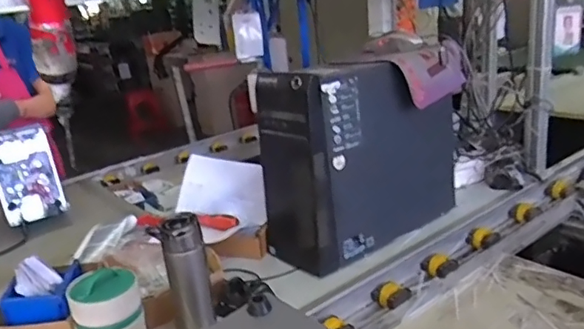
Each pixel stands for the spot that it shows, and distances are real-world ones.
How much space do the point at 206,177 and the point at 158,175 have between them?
788mm

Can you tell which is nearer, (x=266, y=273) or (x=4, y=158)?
(x=266, y=273)

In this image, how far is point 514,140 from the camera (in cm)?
142.0

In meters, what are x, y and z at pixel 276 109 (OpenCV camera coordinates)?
(-0.030, -0.103, 0.993)

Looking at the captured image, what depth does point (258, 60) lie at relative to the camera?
139.4 cm

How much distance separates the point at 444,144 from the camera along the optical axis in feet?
3.881

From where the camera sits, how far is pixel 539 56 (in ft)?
4.385

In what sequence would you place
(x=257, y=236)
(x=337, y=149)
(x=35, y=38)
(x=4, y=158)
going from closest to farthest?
(x=35, y=38)
(x=337, y=149)
(x=257, y=236)
(x=4, y=158)

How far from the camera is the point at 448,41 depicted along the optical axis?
112.4 centimetres

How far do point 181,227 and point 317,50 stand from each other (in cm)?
82.7

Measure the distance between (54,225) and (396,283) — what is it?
932 mm

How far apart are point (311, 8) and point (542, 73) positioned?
23.87 inches

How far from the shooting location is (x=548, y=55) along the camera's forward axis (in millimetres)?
1324

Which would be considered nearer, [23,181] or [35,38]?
[35,38]

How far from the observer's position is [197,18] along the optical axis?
4.155 feet

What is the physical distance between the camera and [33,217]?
1.394m

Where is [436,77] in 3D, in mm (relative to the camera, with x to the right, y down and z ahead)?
(285, -172, 1071)

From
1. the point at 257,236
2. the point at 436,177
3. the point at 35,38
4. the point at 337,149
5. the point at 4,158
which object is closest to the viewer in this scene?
the point at 35,38

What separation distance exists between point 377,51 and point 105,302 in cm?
77.8

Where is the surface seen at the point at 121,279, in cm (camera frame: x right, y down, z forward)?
(-24.9, 16.7, 75.4)

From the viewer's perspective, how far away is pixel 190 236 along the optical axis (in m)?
0.795

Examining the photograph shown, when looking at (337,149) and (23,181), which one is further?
(23,181)

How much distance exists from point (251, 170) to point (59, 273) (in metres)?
0.468
